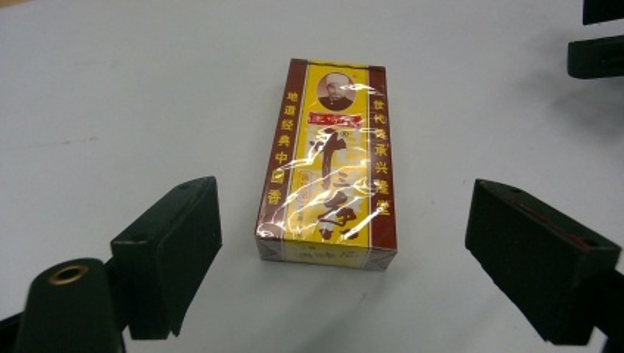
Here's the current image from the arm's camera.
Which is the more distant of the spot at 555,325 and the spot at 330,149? That's the spot at 330,149.
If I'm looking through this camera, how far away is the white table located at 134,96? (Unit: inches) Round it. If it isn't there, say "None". Roughly 8 in from the viewpoint.
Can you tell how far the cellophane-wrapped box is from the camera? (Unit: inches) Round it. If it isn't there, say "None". Approximately 6 in.
